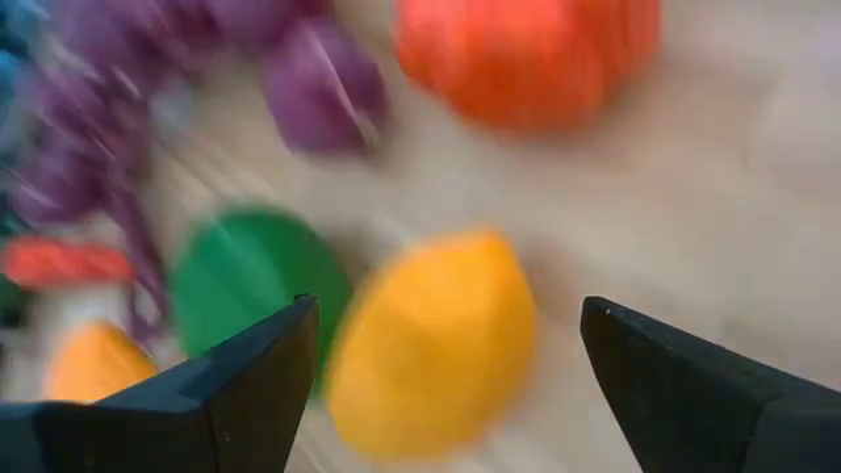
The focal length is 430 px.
**Question:** If someone said the green fruit seen at 258,260 is to the right of the orange-red carrot in this photo, would they be right?
**Answer:** Yes.

**Question:** To swap the places of the orange-red carrot and the green fruit seen at 258,260, which way in the image must the orange-red carrot move, right or left?
**Answer:** Right.

**Question:** Does the green fruit seen at 258,260 fail to be farther from the camera than the orange-red carrot?
**Answer:** Yes.

**Question:** If a depth cutoff kept only the closer of the green fruit seen at 258,260 and the orange-red carrot, would the green fruit seen at 258,260 be cut out?
**Answer:** No.

